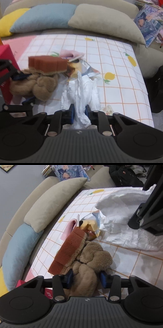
Looking at this photo, what's the depth of the crinkled foil snack bag at x=93, y=224 (centimetres)? Round it.
=> 20 cm
What's the depth to the spot at pixel x=66, y=276 (centimetres)? Round it.
=> 11 cm
Out of the spot at pixel x=45, y=315 and the folded pink cloth at x=68, y=230, which one is the farther away?
=> the folded pink cloth at x=68, y=230
How far into the scene is the spot at pixel x=136, y=186, counting from the camera (centimetres)? Round it.
=> 53 cm
Pick the farther one: the tan plush toy at x=92, y=257 or the spot at pixel x=41, y=244.
=> the spot at pixel x=41, y=244
For my depth test, please say which of the rust-brown sponge at x=70, y=248 and the spot at pixel x=27, y=220 is the farther object.
=> the spot at pixel x=27, y=220
